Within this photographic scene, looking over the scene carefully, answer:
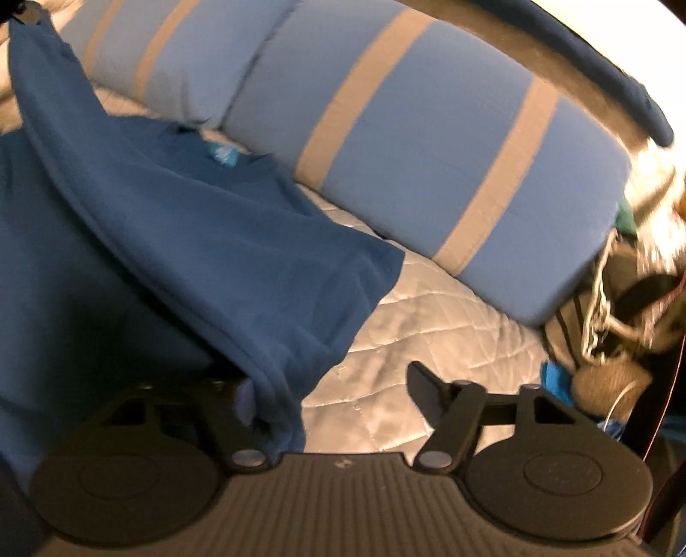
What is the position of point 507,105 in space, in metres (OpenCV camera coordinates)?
(0.208, -0.237, 0.316)

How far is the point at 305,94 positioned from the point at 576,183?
377 millimetres

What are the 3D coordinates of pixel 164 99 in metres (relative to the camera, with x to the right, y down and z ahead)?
(-0.295, -0.320, 0.400)

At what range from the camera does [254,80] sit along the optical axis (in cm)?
37.9

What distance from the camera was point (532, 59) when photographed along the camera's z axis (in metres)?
0.35

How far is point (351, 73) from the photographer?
13.57 inches

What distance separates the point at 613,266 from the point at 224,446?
0.49 metres

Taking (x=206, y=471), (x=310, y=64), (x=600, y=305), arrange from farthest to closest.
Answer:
(x=310, y=64), (x=600, y=305), (x=206, y=471)

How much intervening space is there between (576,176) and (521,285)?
16.9 cm

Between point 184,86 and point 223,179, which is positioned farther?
point 184,86

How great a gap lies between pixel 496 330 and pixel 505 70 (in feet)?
1.14

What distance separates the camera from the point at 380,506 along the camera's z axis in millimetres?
45

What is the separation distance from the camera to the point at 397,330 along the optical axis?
11.20 inches

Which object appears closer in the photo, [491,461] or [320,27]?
[491,461]

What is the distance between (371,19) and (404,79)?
0.12 metres

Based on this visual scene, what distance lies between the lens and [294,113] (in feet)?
1.24

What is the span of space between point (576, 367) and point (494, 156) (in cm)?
29.2

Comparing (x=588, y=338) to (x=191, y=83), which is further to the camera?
(x=191, y=83)

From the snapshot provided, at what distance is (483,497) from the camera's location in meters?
0.04

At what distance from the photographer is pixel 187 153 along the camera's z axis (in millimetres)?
337

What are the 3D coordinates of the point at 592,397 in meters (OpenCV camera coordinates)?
(0.293, 0.124, 0.277)

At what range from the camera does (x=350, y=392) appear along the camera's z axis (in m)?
0.22

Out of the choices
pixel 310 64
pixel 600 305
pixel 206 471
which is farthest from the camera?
pixel 310 64
